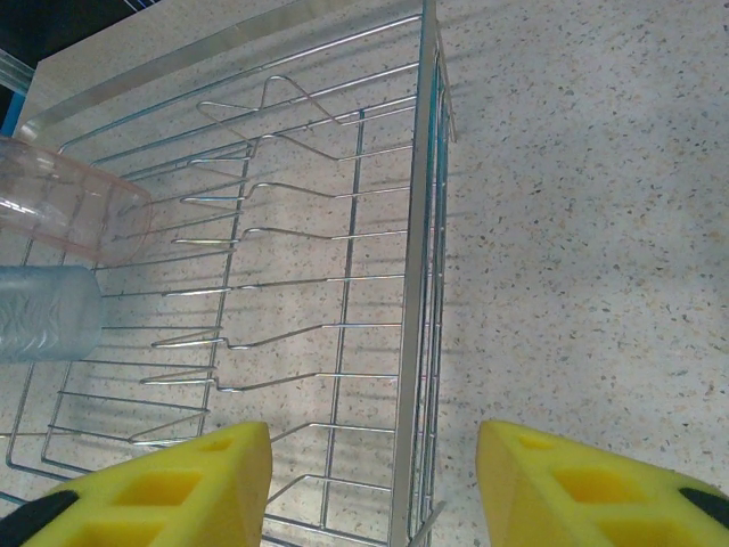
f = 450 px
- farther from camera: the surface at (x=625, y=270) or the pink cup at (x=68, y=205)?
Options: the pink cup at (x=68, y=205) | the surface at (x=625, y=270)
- the pink cup at (x=68, y=205)
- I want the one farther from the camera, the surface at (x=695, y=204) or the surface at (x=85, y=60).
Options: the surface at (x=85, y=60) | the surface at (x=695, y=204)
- the surface at (x=85, y=60)
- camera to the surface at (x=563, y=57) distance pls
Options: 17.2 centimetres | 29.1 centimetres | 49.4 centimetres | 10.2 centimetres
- 29.1 centimetres
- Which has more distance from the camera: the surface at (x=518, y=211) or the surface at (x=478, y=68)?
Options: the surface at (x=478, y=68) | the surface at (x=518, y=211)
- the surface at (x=478, y=68)
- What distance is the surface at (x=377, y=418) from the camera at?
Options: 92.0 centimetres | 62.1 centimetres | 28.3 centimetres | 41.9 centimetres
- 28.3 centimetres
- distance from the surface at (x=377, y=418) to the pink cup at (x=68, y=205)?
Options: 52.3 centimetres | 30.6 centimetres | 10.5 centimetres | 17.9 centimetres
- 30.6 centimetres
